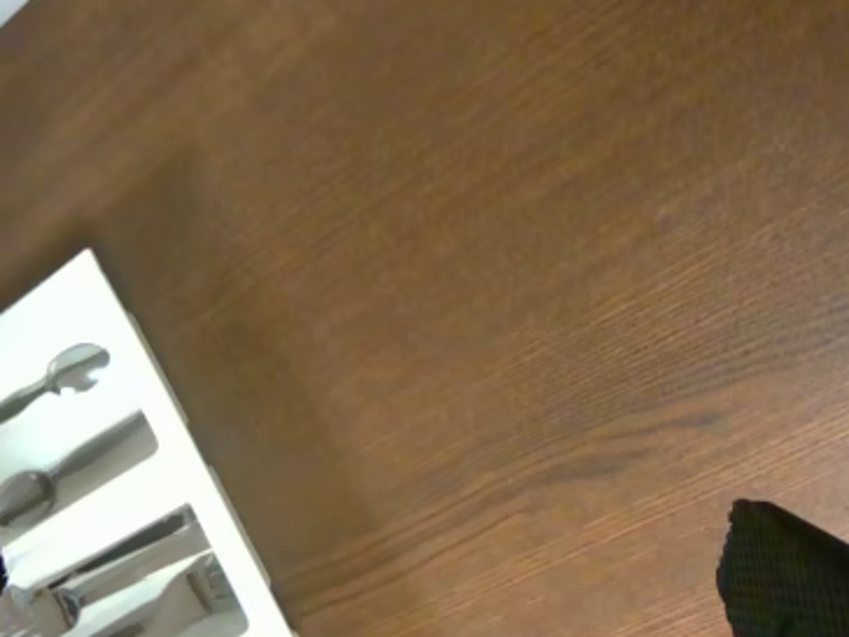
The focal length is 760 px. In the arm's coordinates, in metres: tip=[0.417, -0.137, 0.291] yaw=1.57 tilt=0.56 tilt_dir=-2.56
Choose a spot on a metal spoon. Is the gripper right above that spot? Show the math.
Metal spoon: at (82, 358)
Where the gripper would land: (551, 345)
Error right in the picture ≈ -0.277 m
Error up in the picture ≈ -0.016 m
Picture right, in the arm's axes = (cos(yaw), sin(yaw)) = (cos(1.57), sin(1.57)) = (0.001, 1.000)
Picture up, in the arm's axes = (-sin(yaw), cos(yaw)) = (-1.000, 0.001)
Move = error right · picture right + error up · picture up = -0.277 · (0.001, 1.000) + (-0.016) · (-1.000, 0.001) = (0.016, -0.277) m
New position = tip + move = (0.417, -0.137) + (0.016, -0.277) = (0.433, -0.414) m
Distance to move = √(0.016² + (-0.277)²) = 0.277 m
Lined up (within 0.02 m)? 0.277 ≥ 0.02, so no
